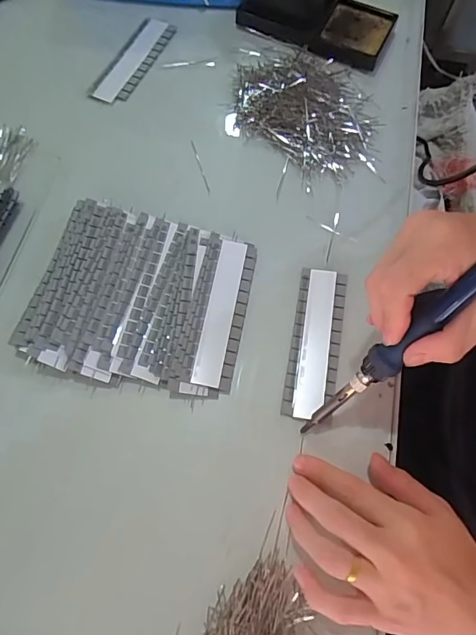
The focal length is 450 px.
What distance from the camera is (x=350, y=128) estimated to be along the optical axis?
44.7cm

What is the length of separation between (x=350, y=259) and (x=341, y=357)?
0.089m

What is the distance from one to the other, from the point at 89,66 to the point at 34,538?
0.450 meters

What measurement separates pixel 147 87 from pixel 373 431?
390mm

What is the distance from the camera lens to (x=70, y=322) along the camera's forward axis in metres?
0.348

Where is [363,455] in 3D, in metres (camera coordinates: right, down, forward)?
(0.093, 0.102, 0.337)

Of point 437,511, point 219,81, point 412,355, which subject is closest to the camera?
point 412,355

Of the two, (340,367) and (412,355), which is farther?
(340,367)

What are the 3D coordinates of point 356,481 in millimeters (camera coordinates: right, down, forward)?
(80, 111, 306)

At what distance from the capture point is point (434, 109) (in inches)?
36.73

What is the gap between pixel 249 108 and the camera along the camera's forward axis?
0.448m

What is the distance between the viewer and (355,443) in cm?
33.9

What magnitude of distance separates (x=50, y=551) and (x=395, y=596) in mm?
259

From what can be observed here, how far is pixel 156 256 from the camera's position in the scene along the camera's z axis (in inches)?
15.02

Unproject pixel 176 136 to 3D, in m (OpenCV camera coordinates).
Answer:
(-0.060, -0.177, 0.444)

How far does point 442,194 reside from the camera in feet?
2.813

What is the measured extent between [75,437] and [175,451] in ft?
0.290

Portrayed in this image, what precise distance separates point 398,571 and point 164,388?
0.643 feet

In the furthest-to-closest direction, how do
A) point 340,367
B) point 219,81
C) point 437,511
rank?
point 219,81 → point 340,367 → point 437,511

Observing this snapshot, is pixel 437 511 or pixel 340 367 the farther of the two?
pixel 340 367

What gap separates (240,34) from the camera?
49.4cm

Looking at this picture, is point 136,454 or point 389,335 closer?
point 389,335

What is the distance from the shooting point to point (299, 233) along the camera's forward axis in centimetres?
40.6
